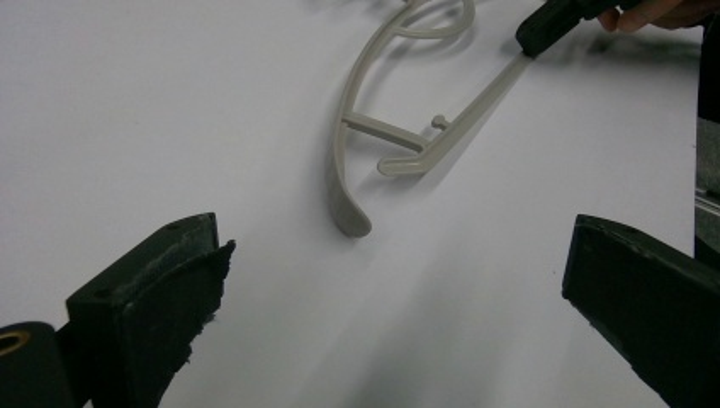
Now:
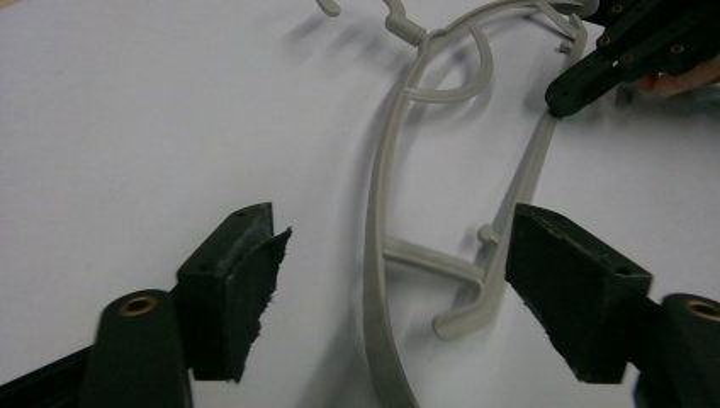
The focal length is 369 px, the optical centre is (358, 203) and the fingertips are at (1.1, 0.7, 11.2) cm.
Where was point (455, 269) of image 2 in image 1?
[404, 136]
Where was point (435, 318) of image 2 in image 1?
[379, 161]
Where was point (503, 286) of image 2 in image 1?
[445, 154]
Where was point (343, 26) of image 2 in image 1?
out of view
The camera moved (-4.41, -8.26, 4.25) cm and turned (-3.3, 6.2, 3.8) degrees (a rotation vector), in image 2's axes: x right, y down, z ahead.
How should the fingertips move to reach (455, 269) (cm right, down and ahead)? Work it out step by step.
In image 1: (404, 136)
Lens distortion: small
With the camera's turn undone = (404, 136) rotated by (3.3, -6.2, -3.8) degrees = (359, 113)
Shift in y = 113 − 269 = -156 px
Pixels from centre = 113 − 203 = -90 px
Depth = (focal length × move down − pixels from centre × move ahead) / shift = (369 × (-8.26) − (-90) × 4.25) / (-156) = (-3047.94 − (-382.5)) / (-156) = -2665.44 / (-156) = 17.1 cm
Right of the camera = (x − centre x) × depth / focal length = (455 − 358) × 17.1 / 369 = 4.5 cm
Down from the camera = (y − centre y) × depth / focal length = (269 − 203) × 17.1 / 369 = 3.1 cm
Offset = (right, down, depth) − fingertips = (4.5, 3.1, 17.1) − (1.1, 0.7, 11.2) = (3.4, 2.4, 5.9) cm
Between the fingers? no
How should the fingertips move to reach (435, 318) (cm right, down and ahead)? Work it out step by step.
In image 1: (379, 161)
Lens distortion: small
With the camera's turn undone = (379, 161) rotated by (3.3, -6.2, -3.8) degrees = (335, 139)
Shift in y = 139 − 318 = -179 px
Pixels from centre = 139 − 203 = -64 px
Depth = (focal length × move down − pixels from centre × move ahead) / shift = (369 × (-8.26) − (-64) × 4.25) / (-179) = (-3047.94 − (-272)) / (-179) = -2775.94 / (-179) = 15.5 cm
Right of the camera = (x − centre x) × depth / focal length = (435 − 358) × 15.5 / 369 = 3.2 cm
Down from the camera = (y − centre y) × depth / focal length = (318 − 203) × 15.5 / 369 = 4.8 cm
Offset = (right, down, depth) − fingertips = (3.2, 4.8, 15.5) − (1.1, 0.7, 11.2) = (2.1, 4.1, 4.3) cm
Between the fingers? no
